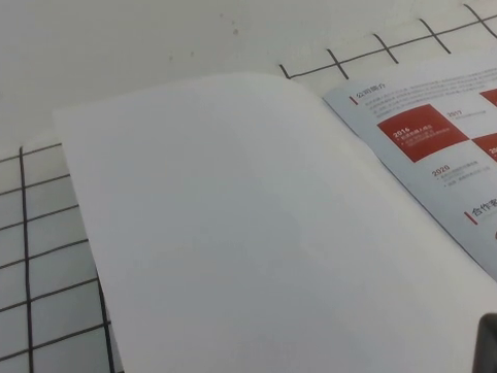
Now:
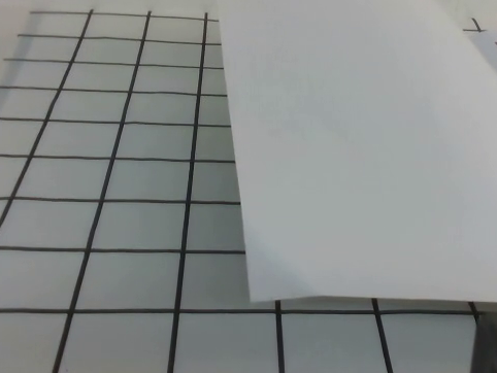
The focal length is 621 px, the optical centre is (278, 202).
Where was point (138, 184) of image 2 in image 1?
[61, 372]
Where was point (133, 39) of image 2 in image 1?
[13, 190]
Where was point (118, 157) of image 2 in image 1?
[35, 345]
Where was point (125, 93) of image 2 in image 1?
[22, 262]
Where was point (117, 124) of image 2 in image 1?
[23, 304]
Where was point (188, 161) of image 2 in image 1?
[101, 326]
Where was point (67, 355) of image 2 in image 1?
out of view
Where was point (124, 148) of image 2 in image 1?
[38, 333]
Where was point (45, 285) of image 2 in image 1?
out of view
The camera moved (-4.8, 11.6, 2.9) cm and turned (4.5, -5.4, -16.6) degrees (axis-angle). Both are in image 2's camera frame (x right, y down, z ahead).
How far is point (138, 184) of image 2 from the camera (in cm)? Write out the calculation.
Same point in image 1: (61, 372)
Lens distortion: small
Corrected for the turn = (61, 372) rotated by (-4.5, 5.4, 16.6) degrees = (75, 358)
Shift in y = 358 - 184 = 174 px
Pixels from centre = 358 - 202 = 156 px
Depth = (focal length · move down - pixels from centre · move ahead) / shift = (621 · 11.6 - 156 · 2.9) / 174 = (7203.6 - 452.4) / 174 = 6751.2 / 174 = 38.8 cm
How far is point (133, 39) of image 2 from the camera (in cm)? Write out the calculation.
Same point in image 1: (13, 190)
Lens distortion: small
Corrected for the turn = (13, 190) rotated by (-4.5, 5.4, 16.6) degrees = (87, 173)
Shift in y = 173 - 39 = 134 px
Pixels from centre = 173 - 202 = -29 px
Depth = (focal length · move down - pixels from centre · move ahead) / shift = (621 · 11.6 - (-29) · 2.9) / 134 = (7203.6 - (-84.1)) / 134 = 7287.7 / 134 = 54.4 cm
